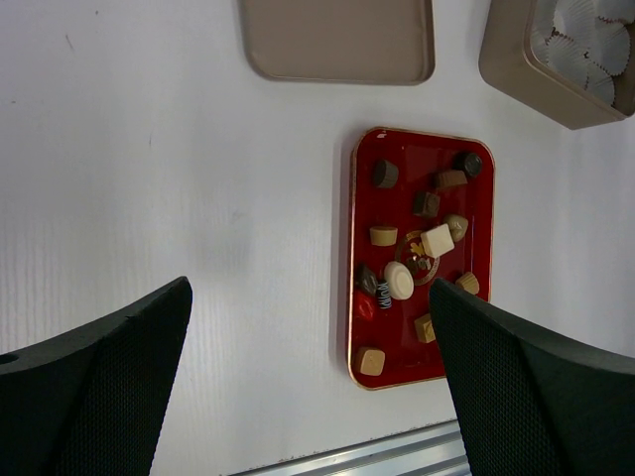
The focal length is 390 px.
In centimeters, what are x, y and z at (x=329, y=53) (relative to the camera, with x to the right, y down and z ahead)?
(1.0, -16.4, 33.9)

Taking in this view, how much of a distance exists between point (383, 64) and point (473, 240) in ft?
0.658

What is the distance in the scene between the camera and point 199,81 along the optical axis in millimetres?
299

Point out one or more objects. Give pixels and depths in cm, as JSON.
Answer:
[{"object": "chocolate", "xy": [440, 241], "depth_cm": 37.6}]

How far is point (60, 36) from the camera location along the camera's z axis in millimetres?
261

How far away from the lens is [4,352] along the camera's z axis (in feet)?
0.841

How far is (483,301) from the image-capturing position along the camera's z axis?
0.383 feet

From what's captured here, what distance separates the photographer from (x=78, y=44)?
0.266 m

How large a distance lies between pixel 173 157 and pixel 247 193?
2.47 inches

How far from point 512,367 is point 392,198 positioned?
29.3 centimetres

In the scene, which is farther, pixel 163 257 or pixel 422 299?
pixel 422 299

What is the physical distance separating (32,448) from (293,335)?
0.914 ft

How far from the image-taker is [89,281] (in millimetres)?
275

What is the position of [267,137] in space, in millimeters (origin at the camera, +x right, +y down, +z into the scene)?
(-42, -85, 322)

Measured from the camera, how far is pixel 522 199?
0.446 meters

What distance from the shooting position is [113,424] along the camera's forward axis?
9.2 cm

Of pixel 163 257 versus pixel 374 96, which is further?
pixel 374 96
